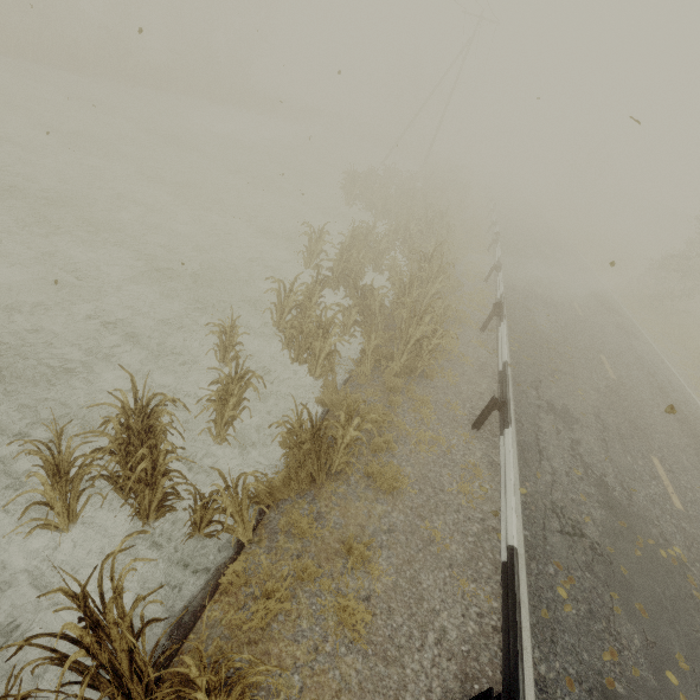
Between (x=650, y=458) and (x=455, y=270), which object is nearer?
(x=650, y=458)

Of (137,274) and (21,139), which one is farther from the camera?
(21,139)

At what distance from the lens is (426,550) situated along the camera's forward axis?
5632 millimetres

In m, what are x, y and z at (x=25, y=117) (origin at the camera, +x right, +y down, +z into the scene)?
(-13.46, -9.65, 15.77)

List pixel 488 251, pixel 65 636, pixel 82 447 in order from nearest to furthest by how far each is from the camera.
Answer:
pixel 65 636
pixel 82 447
pixel 488 251

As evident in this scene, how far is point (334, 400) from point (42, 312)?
6.10 meters

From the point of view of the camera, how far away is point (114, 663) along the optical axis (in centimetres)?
324

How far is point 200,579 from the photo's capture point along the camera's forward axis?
187 inches

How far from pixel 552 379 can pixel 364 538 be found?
7846 mm

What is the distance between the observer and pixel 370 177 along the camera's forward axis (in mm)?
22270

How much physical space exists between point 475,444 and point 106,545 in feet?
21.0

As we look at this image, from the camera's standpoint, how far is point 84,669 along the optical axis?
10.1 ft

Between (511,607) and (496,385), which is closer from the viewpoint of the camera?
(511,607)

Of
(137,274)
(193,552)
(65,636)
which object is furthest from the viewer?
(137,274)

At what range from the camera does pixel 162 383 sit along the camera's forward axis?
7.20m

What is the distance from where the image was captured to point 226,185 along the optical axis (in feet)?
57.5

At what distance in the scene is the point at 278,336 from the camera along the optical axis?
9.44m

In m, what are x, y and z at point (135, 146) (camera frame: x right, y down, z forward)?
(-9.91, -9.45, 17.53)

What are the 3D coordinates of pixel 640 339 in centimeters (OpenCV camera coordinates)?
(1276, -48, 1644)

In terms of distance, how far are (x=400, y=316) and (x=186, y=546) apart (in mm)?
7093

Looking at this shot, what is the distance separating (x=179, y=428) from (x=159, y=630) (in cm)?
298

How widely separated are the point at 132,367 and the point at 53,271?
3705mm
